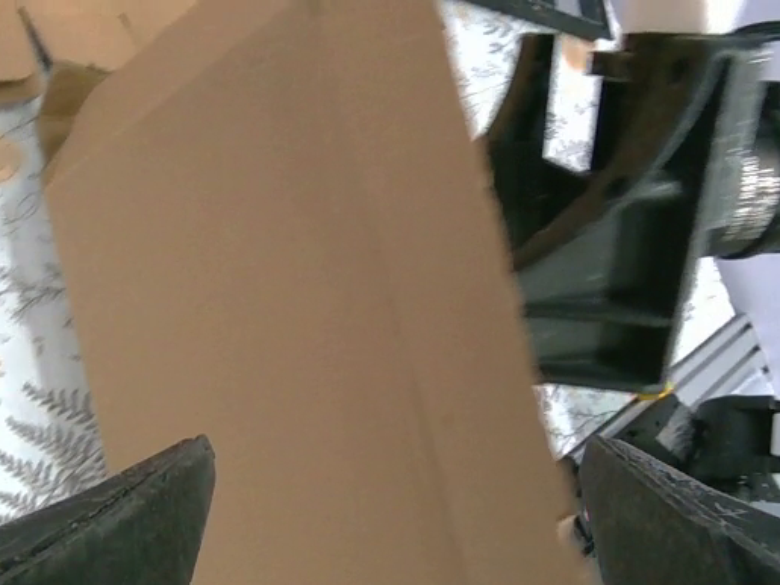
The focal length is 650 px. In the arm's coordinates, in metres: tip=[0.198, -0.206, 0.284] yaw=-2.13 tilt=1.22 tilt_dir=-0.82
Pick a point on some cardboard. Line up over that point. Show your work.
Cardboard: at (294, 299)
Where the gripper would land: (124, 504)
Offset right in the image ≈ 0.001 m
Offset up in the image ≈ 0.056 m
Image right, in the arm's axes = (cos(yaw), sin(yaw)) = (cos(-2.13), sin(-2.13)) = (-0.531, -0.848)
Image up, in the arm's axes = (-sin(yaw), cos(yaw)) = (0.848, -0.531)
Move = offset right × image right + offset up × image up = 0.001 × (-0.531, -0.848) + 0.056 × (0.848, -0.531) = (0.047, -0.031) m
New position = tip + move = (0.198, -0.206) + (0.047, -0.031) = (0.245, -0.237) m
Distance to move = √(0.047² + (-0.031)²) = 0.056 m
Lined up already (within 0.02 m)? 0.056 ≥ 0.02, so no
